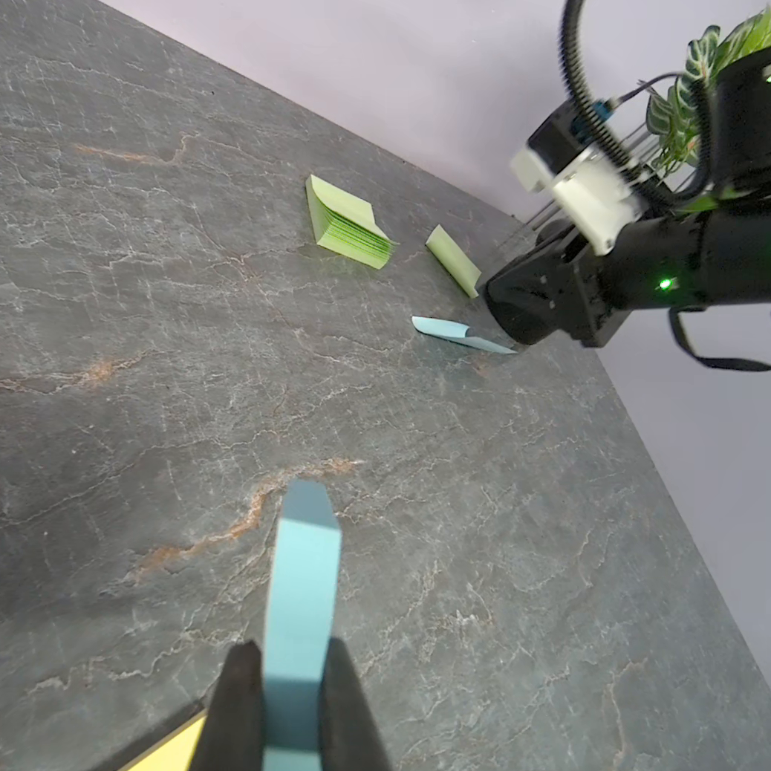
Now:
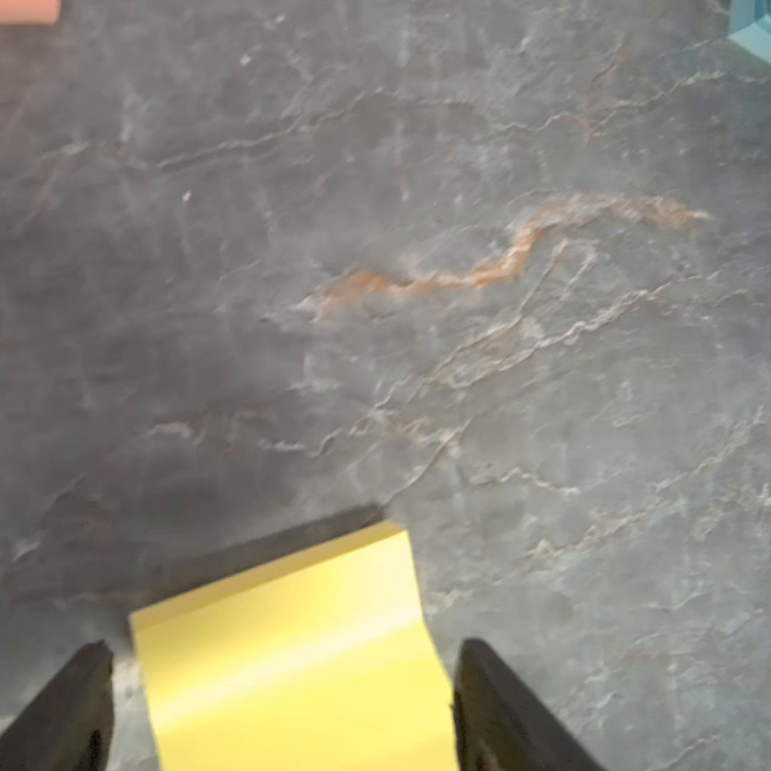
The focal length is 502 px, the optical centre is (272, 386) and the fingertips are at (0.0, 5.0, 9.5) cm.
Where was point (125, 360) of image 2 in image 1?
[13, 645]
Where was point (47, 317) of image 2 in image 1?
out of view
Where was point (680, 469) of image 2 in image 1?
[397, 616]
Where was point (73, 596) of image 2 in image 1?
out of view
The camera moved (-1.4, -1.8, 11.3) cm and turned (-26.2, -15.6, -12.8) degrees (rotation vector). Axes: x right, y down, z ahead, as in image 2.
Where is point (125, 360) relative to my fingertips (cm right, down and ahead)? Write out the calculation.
Match in image 1: (13, 645)
Lens distortion: small
With the camera's turn undone = (13, 645) rotated by (26.2, 15.6, 12.8) degrees = (166, 348)
Parallax in x = 166 - 125 = 41 px
Pixels from centre = 166 - 272 = -106 px
Depth = (focal length × move right - pixels from centre × move ahead) / parallax = (502 × (-1.4) - (-106) × 11.3) / 41 = (-702.8 - (-1197.8)) / 41 = 495 / 41 = 12.1 cm
Right of the camera = (x - centre x) × depth / focal length = (125 - 272) × 12.1 / 502 = -3.5 cm
Down from the camera = (y - centre y) × depth / focal length = (360 - 386) × 12.1 / 502 = -0.6 cm
Offset = (right, down, depth) - fingertips = (-3.5, -0.6, 12.1) - (0.0, 5.0, 9.5) = (-3.5, -5.6, 2.6) cm
Is that point where the fingertips would close? no
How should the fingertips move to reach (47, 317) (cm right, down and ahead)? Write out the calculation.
Match in image 1: out of view, so can't triangulate
Depth by eye ≈ 11.9 cm
Right of the camera ≈ -5.4 cm
Down from the camera ≈ -1.5 cm
Offset = (right, down, depth) - fingertips = (-5.4, -1.5, 11.9) - (0.0, 5.0, 9.5) = (-5.4, -6.5, 2.4) cm
Is that point where the fingertips would close? no
